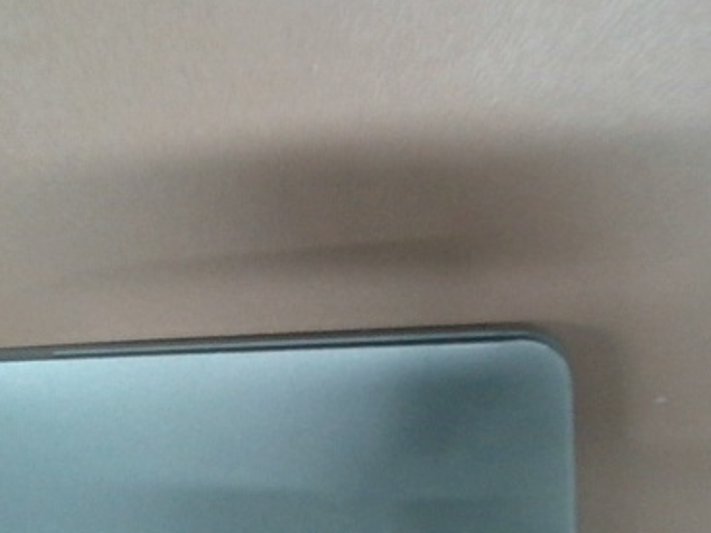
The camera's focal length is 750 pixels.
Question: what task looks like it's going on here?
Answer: it's not clear, since no task can be made out from this close-up view.

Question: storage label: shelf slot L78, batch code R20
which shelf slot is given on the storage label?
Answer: the shelf slot is L78.

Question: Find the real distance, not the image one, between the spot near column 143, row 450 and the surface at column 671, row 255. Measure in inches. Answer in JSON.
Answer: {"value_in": 5.4}

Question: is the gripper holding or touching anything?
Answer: no gripper is visible, so nothing can be seen being held or touched.

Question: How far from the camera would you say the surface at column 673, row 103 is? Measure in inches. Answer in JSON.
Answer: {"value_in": 6.2}

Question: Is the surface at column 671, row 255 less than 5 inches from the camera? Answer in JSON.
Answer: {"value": false}

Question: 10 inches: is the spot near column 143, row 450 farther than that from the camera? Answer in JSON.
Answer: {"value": false}

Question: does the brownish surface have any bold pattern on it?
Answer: no, it looks mostly plain with just soft, blurry shadows across it.

